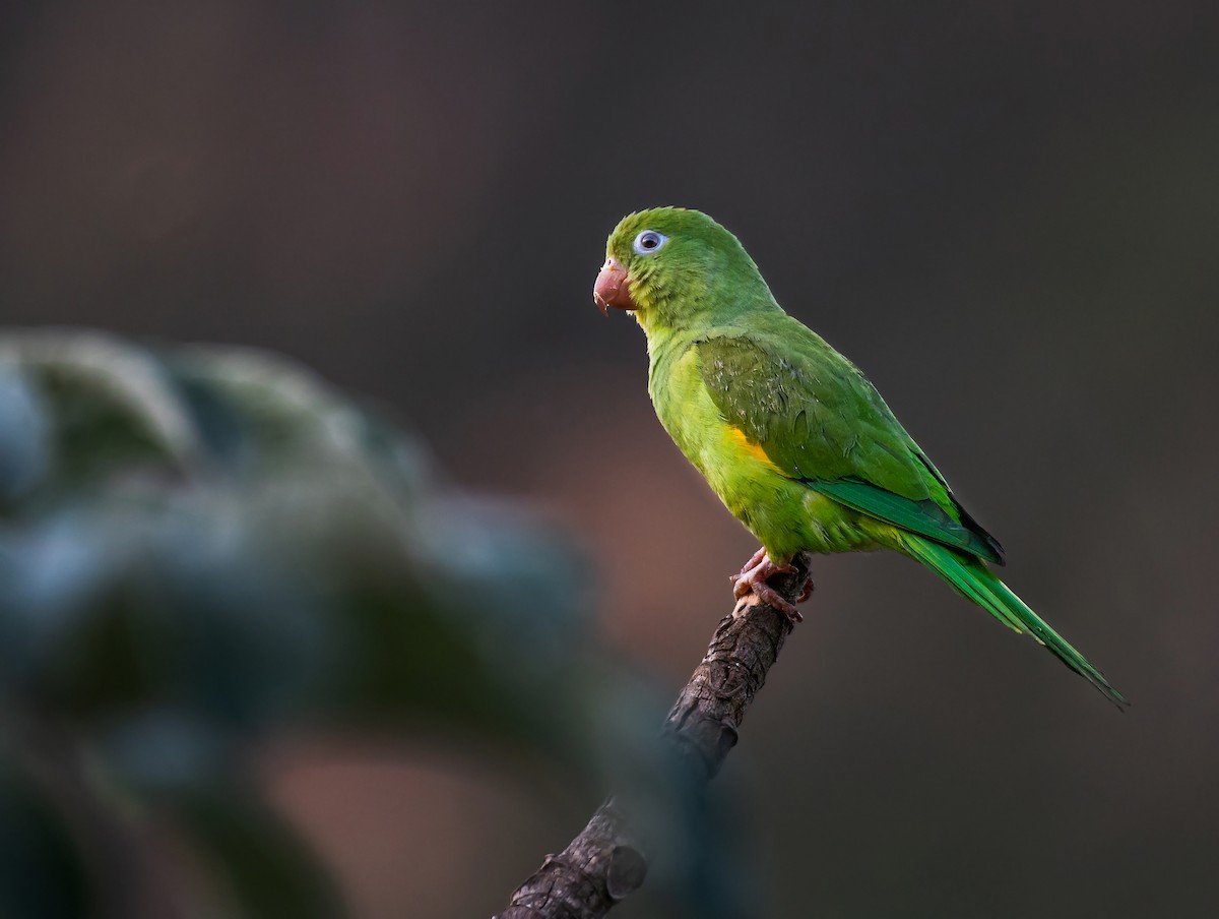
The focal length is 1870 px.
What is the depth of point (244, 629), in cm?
25.8
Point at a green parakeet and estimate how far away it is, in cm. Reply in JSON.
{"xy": [791, 424], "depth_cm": 57.2}
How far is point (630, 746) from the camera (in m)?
0.263
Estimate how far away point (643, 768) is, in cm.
26.4
